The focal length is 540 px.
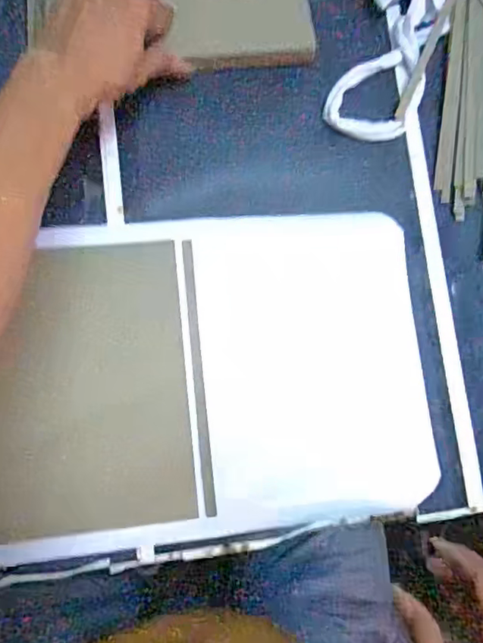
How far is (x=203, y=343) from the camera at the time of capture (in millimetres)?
464

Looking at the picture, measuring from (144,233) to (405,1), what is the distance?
33.7cm

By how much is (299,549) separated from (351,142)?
1.239 feet

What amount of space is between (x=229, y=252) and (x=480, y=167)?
0.822 ft

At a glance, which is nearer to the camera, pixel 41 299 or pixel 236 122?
pixel 41 299

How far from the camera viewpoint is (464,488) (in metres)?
0.477

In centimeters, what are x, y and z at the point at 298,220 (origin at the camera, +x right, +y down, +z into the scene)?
(5.2, -9.3, 49.6)

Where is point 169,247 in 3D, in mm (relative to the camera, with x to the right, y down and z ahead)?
(-63, -65, 473)

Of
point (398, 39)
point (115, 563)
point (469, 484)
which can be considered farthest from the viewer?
point (398, 39)

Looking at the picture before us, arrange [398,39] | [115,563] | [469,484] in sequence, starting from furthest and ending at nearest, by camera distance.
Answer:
[398,39], [469,484], [115,563]

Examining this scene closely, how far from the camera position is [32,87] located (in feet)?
1.107

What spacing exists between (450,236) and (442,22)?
0.688 feet

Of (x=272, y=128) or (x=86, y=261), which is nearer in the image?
(x=86, y=261)

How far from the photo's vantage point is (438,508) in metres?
0.472

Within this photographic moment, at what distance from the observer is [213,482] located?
44.4cm

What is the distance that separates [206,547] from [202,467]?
63mm

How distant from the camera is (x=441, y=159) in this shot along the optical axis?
0.513 m

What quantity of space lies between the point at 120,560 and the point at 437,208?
0.414m

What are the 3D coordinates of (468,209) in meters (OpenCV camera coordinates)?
(0.211, -0.104, 0.506)

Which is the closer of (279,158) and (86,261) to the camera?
(86,261)

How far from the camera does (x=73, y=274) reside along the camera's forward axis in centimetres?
45.5

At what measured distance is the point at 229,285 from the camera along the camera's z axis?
47.6 cm

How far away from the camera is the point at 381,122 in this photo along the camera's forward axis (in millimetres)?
511
